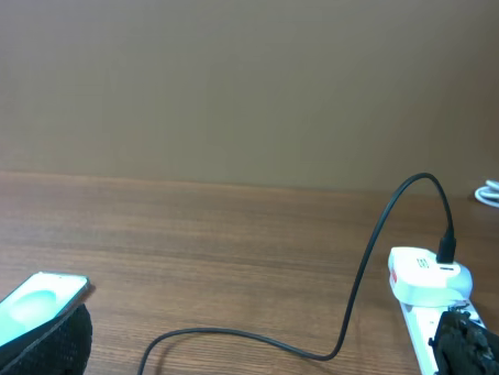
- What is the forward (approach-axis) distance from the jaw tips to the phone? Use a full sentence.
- The approach-axis offset between the TCP and the phone is 8.5 in.
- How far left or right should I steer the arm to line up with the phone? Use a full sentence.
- The off-center distance of the phone from the gripper centerline is 8.6 in left.
